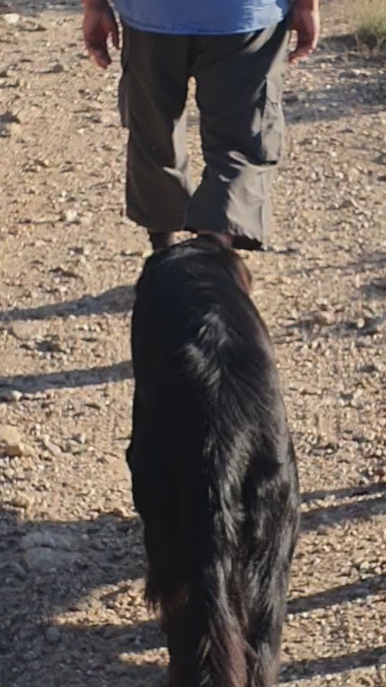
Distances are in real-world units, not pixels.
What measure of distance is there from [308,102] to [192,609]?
205 inches

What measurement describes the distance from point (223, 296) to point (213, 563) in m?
0.64

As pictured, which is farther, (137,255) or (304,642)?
(137,255)

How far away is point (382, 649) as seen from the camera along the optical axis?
367cm

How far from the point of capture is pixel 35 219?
6297 mm

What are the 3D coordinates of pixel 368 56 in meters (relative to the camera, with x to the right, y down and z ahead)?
(0.96, -1.57, 8.34)

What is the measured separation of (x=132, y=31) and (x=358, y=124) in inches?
131

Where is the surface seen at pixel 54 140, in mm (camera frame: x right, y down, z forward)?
(-645, -947, 7250)

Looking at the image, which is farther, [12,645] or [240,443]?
[12,645]

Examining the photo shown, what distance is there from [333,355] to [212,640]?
254 cm

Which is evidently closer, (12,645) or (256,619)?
(256,619)

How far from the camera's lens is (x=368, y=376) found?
16.5 ft

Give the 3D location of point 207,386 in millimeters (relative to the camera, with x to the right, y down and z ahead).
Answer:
(28, 82, 2923)

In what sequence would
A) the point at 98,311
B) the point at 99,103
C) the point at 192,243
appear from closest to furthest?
the point at 192,243, the point at 98,311, the point at 99,103

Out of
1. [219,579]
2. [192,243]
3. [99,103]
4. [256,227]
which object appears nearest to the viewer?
[219,579]

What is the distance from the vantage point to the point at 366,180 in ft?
21.8

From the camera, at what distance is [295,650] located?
369cm

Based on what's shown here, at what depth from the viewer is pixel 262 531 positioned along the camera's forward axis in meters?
2.92

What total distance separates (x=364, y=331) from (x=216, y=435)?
8.33ft

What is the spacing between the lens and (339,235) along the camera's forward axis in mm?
6119

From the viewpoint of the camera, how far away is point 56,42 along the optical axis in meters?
8.95

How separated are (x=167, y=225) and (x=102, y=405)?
0.68 meters

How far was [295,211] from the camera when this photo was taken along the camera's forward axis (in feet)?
20.9
